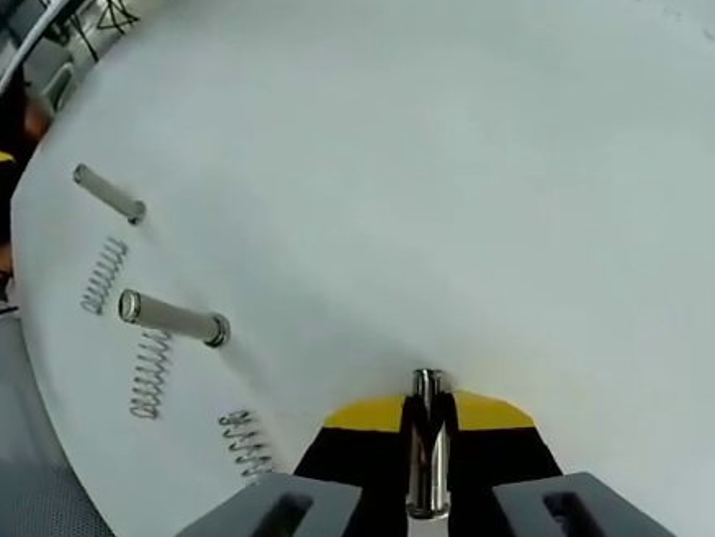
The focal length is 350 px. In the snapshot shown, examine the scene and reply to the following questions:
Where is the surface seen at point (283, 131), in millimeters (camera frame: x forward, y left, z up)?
(180, 43, 74)

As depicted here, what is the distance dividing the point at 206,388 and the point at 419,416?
98 millimetres

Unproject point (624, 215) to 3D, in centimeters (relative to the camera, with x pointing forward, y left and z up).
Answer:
(11.8, -11.6, 2.2)

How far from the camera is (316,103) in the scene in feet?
0.59

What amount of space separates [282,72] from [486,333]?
7.82 inches

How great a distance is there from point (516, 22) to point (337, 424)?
0.808 feet

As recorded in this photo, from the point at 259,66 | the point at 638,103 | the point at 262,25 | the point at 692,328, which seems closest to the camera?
the point at 692,328

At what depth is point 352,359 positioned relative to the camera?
0.13m

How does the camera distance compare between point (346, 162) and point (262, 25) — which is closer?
point (346, 162)

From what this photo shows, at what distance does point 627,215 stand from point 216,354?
19.7 cm

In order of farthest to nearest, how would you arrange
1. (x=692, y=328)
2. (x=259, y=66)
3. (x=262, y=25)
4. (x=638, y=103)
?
(x=262, y=25) > (x=259, y=66) > (x=638, y=103) > (x=692, y=328)

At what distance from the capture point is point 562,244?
123mm

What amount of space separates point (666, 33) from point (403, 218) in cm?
26.9

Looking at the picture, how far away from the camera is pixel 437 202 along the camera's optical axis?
14.3 centimetres

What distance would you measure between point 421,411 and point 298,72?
0.20 meters

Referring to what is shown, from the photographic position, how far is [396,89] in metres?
0.17

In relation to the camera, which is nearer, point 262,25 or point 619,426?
point 619,426

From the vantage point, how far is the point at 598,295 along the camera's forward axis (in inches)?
4.45

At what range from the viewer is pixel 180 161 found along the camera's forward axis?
0.20 m

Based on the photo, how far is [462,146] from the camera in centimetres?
14.9

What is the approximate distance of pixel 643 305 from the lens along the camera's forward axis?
0.346 ft

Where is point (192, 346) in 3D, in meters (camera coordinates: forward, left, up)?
(0.154, 0.082, -0.038)

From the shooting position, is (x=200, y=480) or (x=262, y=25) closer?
(x=200, y=480)
